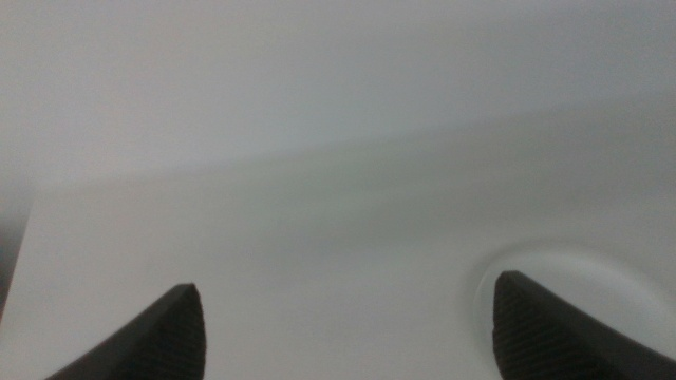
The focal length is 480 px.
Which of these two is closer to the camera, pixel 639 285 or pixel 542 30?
pixel 639 285

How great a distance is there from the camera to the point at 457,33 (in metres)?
0.569

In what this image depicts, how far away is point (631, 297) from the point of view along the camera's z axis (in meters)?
0.457

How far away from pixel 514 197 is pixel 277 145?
0.303m

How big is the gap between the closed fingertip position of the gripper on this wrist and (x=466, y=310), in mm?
367

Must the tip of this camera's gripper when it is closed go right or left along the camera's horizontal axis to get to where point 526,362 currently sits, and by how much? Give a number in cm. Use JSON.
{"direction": "right", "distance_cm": 3.6}

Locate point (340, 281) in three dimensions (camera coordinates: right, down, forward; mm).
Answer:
(-2, 91, 489)

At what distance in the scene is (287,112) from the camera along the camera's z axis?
0.591 m

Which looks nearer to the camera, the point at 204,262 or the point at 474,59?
the point at 204,262

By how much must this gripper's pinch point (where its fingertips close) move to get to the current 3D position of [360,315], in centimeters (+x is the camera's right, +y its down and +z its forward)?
(1.3, 8.9, 34.0)

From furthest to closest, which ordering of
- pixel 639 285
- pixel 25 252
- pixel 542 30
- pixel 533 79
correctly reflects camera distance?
pixel 533 79 → pixel 542 30 → pixel 25 252 → pixel 639 285

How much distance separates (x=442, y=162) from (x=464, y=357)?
0.885 ft

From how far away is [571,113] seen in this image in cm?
69.2

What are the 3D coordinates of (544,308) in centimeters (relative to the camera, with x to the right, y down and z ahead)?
(4.0, 2.3, 9.6)

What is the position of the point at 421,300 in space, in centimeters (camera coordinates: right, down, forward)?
(7.7, 10.6, 46.8)

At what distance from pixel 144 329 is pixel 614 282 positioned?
19.27 inches

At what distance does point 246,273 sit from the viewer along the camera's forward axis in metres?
0.498

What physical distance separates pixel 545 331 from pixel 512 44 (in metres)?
0.571

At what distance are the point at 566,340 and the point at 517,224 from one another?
47.5 centimetres

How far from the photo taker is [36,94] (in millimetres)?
509

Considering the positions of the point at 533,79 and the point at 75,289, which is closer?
the point at 75,289

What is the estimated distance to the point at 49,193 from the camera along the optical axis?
594 mm

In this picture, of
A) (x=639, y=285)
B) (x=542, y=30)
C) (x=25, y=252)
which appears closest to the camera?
(x=639, y=285)

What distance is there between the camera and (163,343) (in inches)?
3.65

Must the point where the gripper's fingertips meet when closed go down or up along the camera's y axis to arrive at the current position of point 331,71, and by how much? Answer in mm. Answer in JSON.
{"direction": "up", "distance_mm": 172}

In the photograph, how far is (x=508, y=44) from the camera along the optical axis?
0.595 metres

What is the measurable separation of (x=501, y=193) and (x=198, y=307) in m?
0.512
